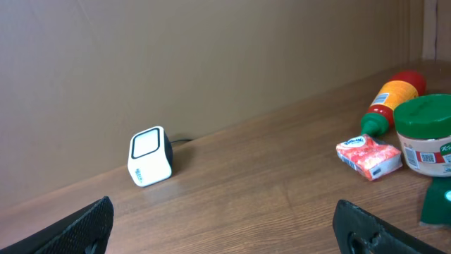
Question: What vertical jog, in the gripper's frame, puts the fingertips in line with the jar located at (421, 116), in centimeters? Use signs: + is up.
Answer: -2.9

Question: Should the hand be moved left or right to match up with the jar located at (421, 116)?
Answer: right

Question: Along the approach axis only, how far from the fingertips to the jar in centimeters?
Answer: 17.9

